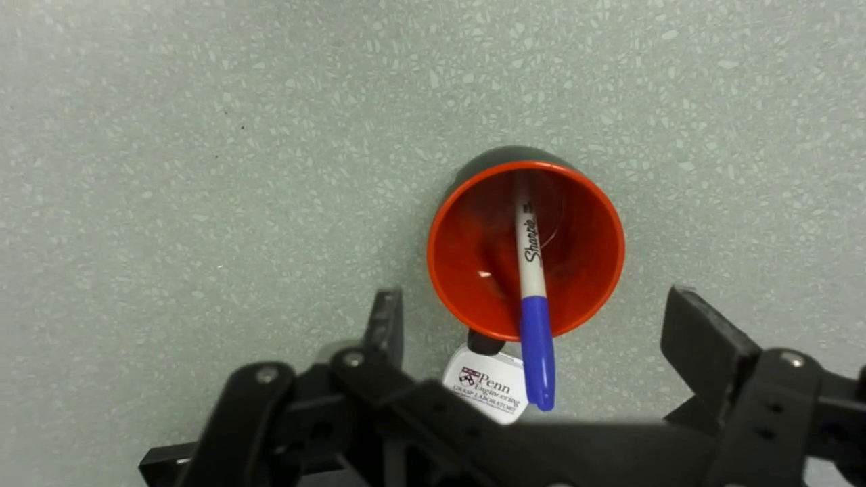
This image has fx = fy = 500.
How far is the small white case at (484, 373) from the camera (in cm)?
35.0
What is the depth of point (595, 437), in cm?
9.2
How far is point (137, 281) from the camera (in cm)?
34.5
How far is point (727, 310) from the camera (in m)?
0.32
